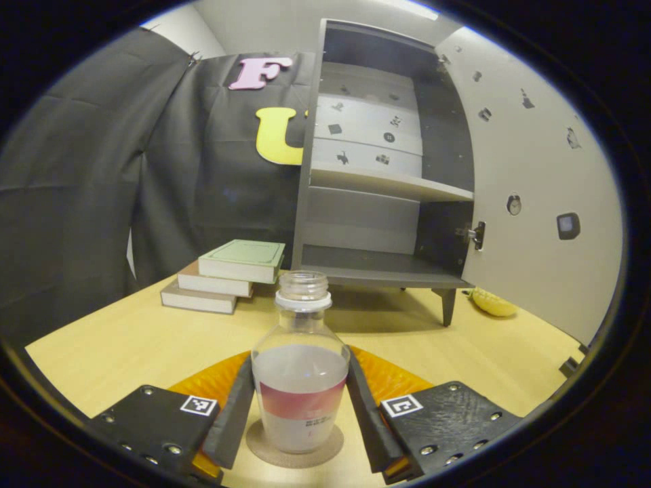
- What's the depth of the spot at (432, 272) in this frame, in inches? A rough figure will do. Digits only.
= 18
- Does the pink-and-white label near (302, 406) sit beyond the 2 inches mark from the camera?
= Yes
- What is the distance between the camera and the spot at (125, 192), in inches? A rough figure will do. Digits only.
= 22
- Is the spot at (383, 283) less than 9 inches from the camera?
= No
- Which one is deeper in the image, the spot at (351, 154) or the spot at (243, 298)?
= spot at (351, 154)
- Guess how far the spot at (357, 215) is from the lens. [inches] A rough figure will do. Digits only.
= 25
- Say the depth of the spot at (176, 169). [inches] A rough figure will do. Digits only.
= 27
